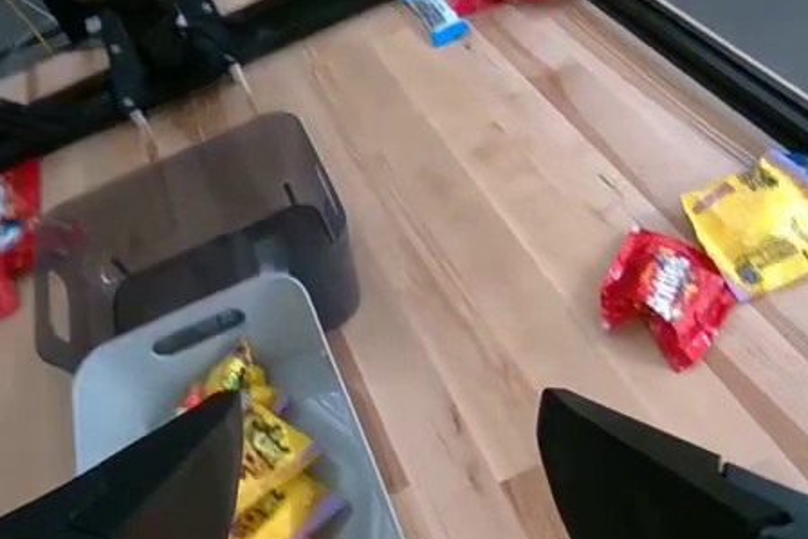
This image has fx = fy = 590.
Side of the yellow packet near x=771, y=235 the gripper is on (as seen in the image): left
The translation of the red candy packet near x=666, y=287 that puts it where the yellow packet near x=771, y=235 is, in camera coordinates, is 64 millimeters to the right, 31 millimeters up and 3 millimeters forward.
